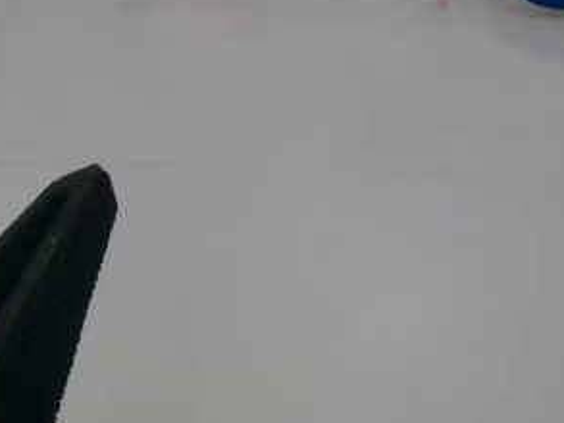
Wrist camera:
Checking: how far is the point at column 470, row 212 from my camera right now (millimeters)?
319 mm
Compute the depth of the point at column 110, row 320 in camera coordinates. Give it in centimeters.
26.6 cm
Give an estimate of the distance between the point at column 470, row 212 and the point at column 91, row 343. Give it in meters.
0.193 m
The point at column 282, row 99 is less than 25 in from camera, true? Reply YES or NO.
YES
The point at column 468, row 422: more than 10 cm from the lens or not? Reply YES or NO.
YES
